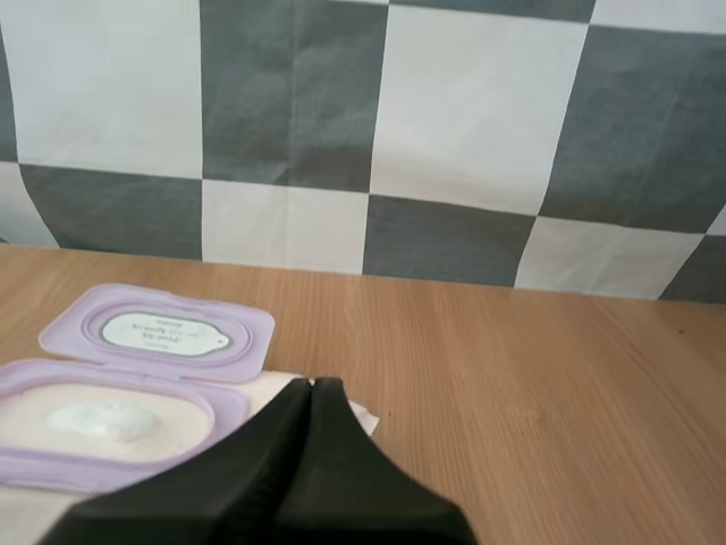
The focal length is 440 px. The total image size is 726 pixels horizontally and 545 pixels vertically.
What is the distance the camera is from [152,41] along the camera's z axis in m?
0.362

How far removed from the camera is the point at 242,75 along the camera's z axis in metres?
0.374

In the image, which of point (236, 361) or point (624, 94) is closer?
point (236, 361)

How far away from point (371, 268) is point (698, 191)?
29.6cm

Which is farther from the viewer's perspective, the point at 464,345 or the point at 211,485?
the point at 464,345

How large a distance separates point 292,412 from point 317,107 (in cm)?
34.0

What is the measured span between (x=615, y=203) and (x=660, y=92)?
93mm

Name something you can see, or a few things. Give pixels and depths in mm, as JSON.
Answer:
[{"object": "open lid", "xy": [159, 330], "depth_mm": 243}]

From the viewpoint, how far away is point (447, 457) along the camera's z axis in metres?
0.268

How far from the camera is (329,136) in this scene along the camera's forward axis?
0.390 m

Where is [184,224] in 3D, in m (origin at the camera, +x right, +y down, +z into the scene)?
(-0.171, -0.050, 0.414)

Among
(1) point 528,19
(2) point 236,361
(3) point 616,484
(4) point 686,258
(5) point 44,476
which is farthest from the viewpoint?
(4) point 686,258

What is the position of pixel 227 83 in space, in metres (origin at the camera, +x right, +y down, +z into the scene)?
(-0.119, -0.167, 0.377)

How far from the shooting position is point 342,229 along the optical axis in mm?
423

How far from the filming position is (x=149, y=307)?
0.259 metres

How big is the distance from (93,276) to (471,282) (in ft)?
1.153

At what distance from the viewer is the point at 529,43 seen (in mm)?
344

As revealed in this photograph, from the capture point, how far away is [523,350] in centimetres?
36.3
